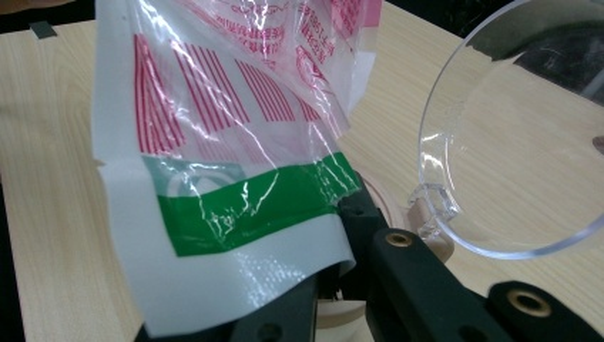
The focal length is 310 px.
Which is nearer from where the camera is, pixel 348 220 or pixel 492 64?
pixel 348 220

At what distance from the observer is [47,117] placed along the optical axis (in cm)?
29.4

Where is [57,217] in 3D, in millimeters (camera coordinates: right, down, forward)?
(-179, 34, 225)

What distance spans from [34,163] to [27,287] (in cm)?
11.4

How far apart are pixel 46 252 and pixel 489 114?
0.895 ft

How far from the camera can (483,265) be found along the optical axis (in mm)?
227

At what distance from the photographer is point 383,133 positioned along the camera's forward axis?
319 millimetres

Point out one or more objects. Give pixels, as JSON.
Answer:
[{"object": "green strip", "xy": [250, 207]}]

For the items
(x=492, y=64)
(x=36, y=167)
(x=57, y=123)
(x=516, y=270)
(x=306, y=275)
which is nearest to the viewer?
(x=306, y=275)

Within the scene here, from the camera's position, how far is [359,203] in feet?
0.286

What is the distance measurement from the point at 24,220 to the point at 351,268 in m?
0.256

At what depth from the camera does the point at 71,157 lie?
0.264m

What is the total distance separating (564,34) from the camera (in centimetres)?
9.7

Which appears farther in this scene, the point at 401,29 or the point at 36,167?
the point at 401,29

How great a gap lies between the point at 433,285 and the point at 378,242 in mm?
17

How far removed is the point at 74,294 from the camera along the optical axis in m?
0.191

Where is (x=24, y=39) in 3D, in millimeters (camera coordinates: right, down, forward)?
(-342, -163, 381)

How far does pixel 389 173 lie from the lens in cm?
28.1
